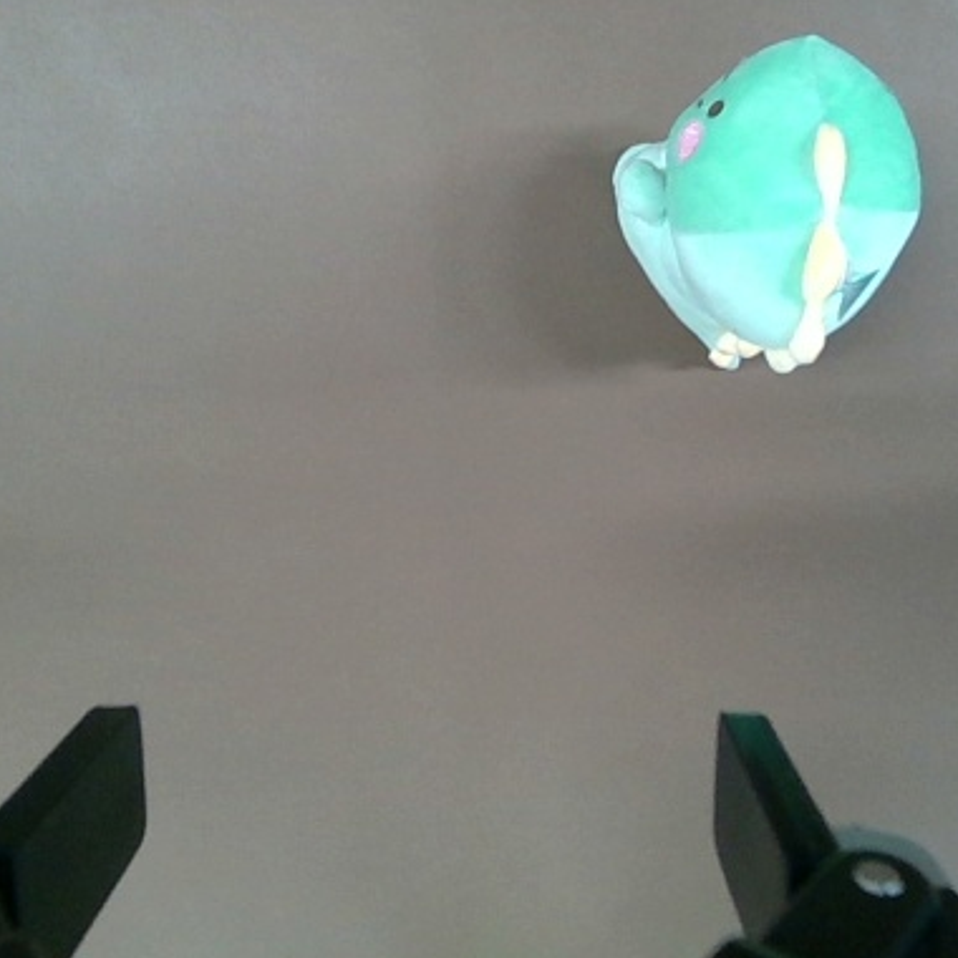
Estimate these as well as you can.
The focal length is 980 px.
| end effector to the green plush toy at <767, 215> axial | 23 cm. |
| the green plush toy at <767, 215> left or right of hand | Right. |
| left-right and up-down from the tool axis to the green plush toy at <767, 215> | Right by 12 cm; up by 10 cm. |
